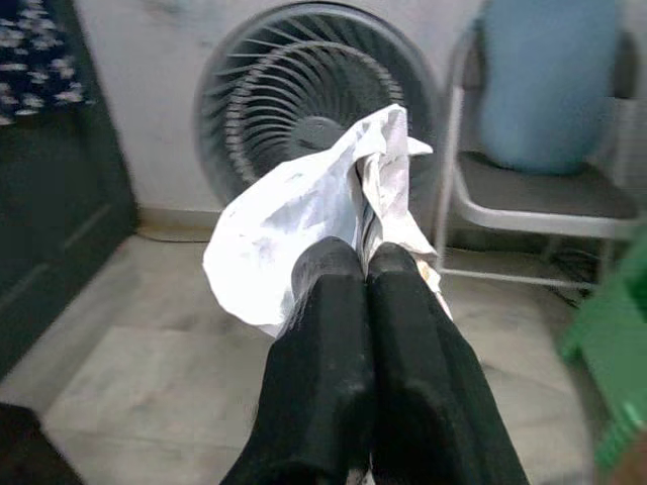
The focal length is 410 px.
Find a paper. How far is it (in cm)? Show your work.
Location: (312, 218)
Opposite edges: (205, 253), (408, 202)
Size in pixels = √((408 - 205)² + (253 - 202)²) = 209 px
Actual size ≈ 6.2 cm
Distance = focal length · actual size / size in pixels = 410 · 6.2 / 209 = 12.2 cm
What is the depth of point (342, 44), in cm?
39.6
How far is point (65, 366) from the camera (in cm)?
95.1
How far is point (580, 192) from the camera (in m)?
0.872
